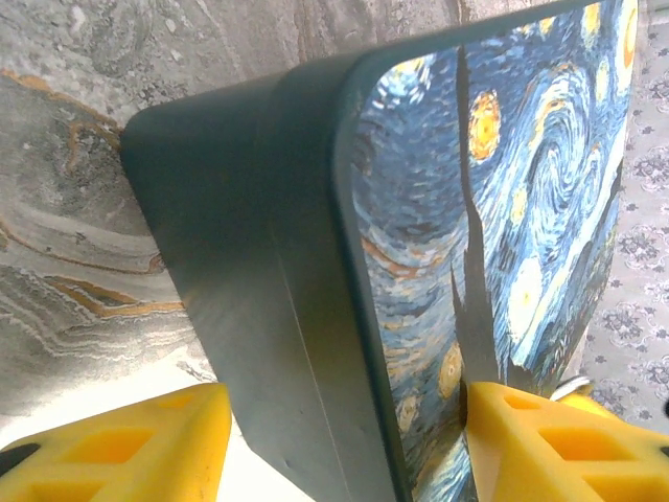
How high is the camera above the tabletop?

110 millimeters

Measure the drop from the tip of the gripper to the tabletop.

53 millimeters

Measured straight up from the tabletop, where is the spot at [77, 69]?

0 millimeters

